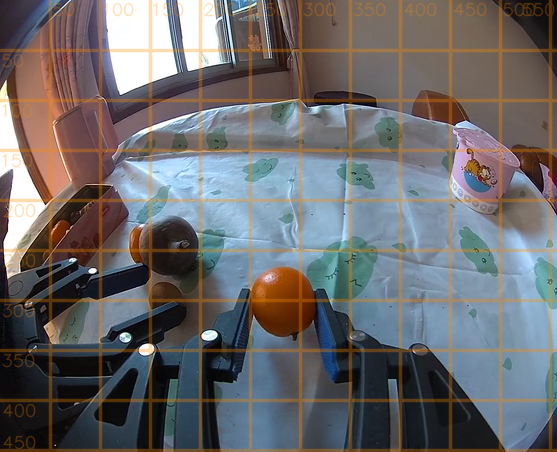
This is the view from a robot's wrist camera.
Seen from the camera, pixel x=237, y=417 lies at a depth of 9 centimeters.
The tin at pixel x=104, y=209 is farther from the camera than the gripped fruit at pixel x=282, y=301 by 10 centimeters.
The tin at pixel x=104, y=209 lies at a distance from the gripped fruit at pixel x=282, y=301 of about 25 centimeters.
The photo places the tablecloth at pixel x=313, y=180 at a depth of 24 centimeters.
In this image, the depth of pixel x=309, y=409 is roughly 9 centimeters.
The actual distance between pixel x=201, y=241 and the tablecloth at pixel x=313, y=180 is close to 14 centimeters.
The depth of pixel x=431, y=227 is 17 centimeters.
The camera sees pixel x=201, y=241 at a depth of 19 centimeters.
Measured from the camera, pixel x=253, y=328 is 13 centimeters away.
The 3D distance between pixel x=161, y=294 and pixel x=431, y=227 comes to 24 centimeters.
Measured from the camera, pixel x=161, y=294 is 13 centimeters away.
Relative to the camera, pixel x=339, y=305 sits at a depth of 13 centimeters.
